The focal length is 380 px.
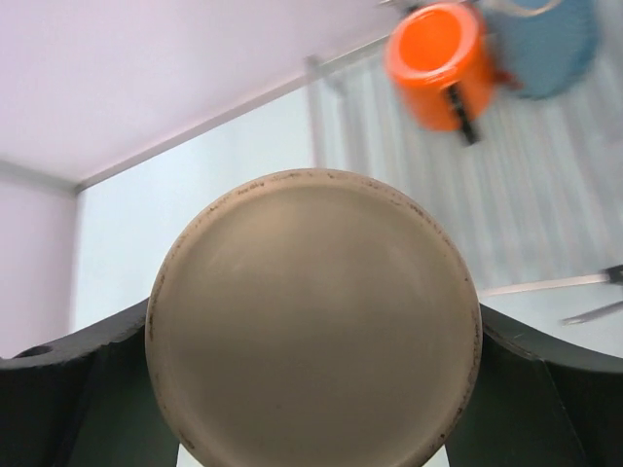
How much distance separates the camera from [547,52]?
11.36 inches

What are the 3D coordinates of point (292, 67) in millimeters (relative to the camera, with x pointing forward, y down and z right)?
(543, -242, -33)

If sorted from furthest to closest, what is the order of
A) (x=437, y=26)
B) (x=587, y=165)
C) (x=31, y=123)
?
(x=31, y=123)
(x=587, y=165)
(x=437, y=26)

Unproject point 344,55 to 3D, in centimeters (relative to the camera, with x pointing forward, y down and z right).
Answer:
(50.8, -24.2, 3.8)

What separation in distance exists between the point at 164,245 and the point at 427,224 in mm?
622

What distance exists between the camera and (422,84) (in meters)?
0.32

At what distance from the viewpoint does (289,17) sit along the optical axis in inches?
18.11

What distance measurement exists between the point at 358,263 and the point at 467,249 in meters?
0.34

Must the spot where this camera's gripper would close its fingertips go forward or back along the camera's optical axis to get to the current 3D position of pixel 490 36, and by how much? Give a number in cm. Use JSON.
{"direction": "forward", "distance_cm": 16.4}

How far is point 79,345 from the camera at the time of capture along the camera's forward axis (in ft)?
0.24

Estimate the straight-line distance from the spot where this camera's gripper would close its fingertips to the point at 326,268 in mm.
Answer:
62

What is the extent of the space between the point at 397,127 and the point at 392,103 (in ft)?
0.11

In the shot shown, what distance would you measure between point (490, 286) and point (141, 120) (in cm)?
58.3

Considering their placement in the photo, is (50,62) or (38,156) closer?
(50,62)

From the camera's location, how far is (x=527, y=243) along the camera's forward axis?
36.7 cm

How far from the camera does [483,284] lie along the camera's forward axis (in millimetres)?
381

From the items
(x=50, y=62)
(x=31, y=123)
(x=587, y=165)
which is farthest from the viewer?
(x=31, y=123)

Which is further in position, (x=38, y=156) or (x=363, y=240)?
(x=38, y=156)

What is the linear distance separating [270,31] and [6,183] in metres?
0.64

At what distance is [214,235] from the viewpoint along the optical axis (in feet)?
0.28

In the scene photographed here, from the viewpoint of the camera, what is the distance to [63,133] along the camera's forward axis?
0.65 metres

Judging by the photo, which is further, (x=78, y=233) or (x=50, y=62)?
(x=78, y=233)

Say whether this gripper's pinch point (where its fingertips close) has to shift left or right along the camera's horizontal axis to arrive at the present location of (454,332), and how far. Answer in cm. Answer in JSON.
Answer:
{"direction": "right", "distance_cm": 3.2}

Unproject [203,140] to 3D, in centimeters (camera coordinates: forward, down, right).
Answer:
(64.5, -16.2, -19.0)

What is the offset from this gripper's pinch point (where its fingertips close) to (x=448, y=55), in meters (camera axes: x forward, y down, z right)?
(0.164, -0.166, 0.111)

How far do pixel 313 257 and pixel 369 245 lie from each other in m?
0.01

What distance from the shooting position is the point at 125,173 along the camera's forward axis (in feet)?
2.46
